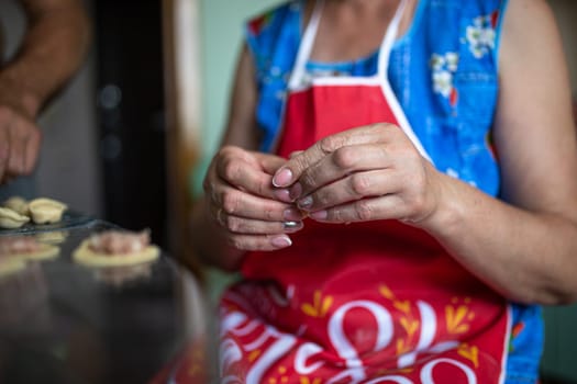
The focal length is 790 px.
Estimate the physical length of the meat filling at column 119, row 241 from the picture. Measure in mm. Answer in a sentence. Measured end to end, the meat filling at column 119, row 241 is approximately 55 mm.
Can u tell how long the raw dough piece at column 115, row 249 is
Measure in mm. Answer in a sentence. Measured end to end, the raw dough piece at column 115, row 249 is approximately 73 mm.
